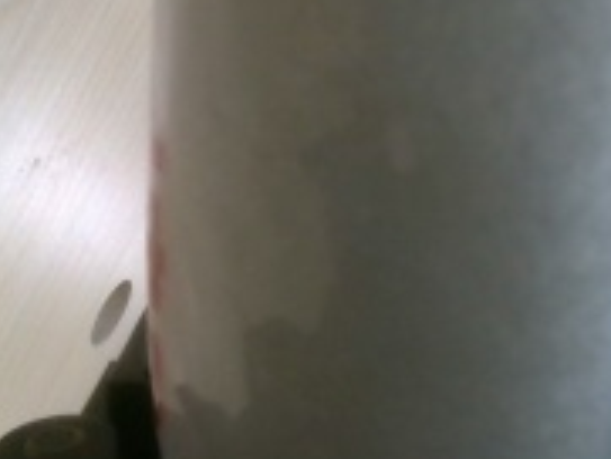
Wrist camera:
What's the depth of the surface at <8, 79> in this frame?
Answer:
Approx. 27.5 cm
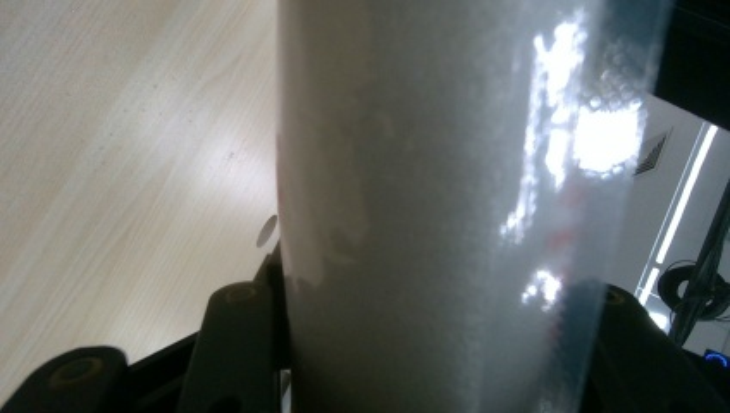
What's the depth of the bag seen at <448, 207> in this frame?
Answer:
Approx. 5.3 cm
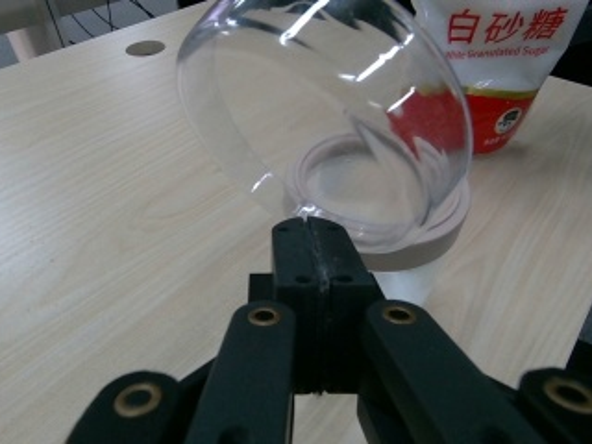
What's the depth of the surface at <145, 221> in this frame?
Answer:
Approx. 28.3 cm
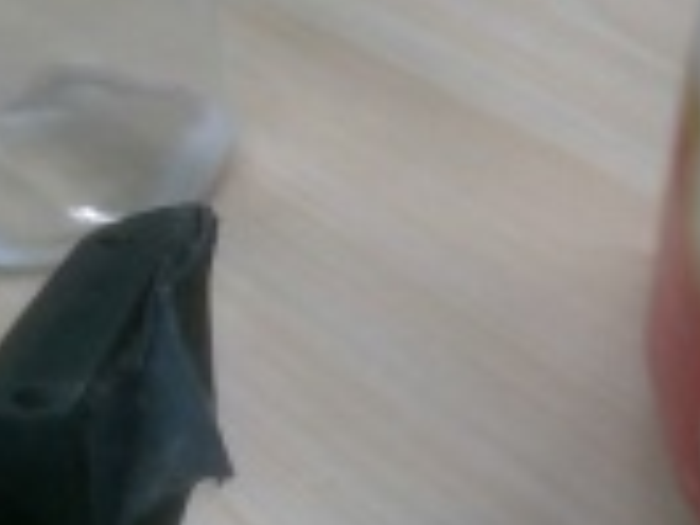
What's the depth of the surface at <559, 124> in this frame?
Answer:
Approx. 27.3 cm
